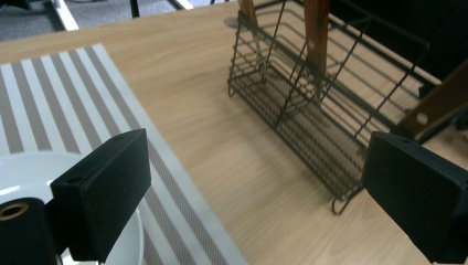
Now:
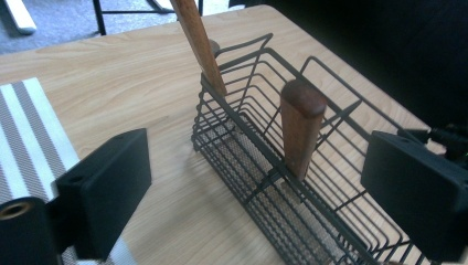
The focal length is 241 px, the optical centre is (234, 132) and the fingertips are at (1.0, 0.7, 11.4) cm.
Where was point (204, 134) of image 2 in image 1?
[239, 79]
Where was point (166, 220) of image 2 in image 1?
[207, 143]
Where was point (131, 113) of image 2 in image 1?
[176, 69]
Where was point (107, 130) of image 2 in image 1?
[158, 80]
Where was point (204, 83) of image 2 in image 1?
[241, 18]
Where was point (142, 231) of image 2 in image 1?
[188, 149]
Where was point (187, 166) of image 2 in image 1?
[223, 107]
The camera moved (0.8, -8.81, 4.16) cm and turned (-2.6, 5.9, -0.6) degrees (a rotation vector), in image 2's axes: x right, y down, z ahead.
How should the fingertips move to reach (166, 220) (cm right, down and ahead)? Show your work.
Same point in image 1: (207, 143)
Lens distortion: small
Without the rotation = (207, 143) rotated by (2.6, -5.9, 0.6) degrees = (181, 132)
Shift in y = 132 − 220 = -88 px
Pixels from centre = 132 − 132 = 0 px
Depth = (focal length × move down − pixels from centre × move ahead) ÷ shift = (241 × (-8.81) − 0 × 4.16) ÷ (-88) = (-2123.21 − 0) ÷ (-88) = -2123.21 ÷ (-88) = 24.1 cm
Right of the camera = (x − centre x) × depth ÷ focal length = (166 − 234) × 24.1 ÷ 241 = -6.8 cm
Down from the camera = (y − centre y) × depth ÷ focal length = (220 − 132) × 24.1 ÷ 241 = 8.8 cm
Offset = (right, down, depth) − fingertips = (-6.8, 8.8, 24.1) − (1.0, 0.7, 11.4) = (-7.8, 8.1, 12.7) cm
Between the fingers? no
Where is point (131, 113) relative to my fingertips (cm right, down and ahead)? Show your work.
Same point in image 1: (176, 69)
Lens distortion: small
Without the rotation = (176, 69) rotated by (2.6, -5.9, 0.6) degrees = (149, 54)
Shift in y = 54 − 113 = -59 px
Pixels from centre = 54 − 132 = -78 px
Depth = (focal length × move down − pixels from centre × move ahead) ÷ shift = (241 × (-8.81) − (-78) × 4.16) ÷ (-59) = (-2123.21 − (-324.48)) ÷ (-59) = -1798.73 ÷ (-59) = 30.5 cm
Right of the camera = (x − centre x) × depth ÷ focal length = (131 − 234) × 30.5 ÷ 241 = -13.0 cm
Down from the camera = (y − centre y) × depth ÷ focal length = (113 − 132) × 30.5 ÷ 241 = -2.4 cm
Offset = (right, down, depth) − fingertips = (-13.0, -2.4, 30.5) − (1.0, 0.7, 11.4) = (-14.0, -3.1, 19.1) cm
Between the fingers? no
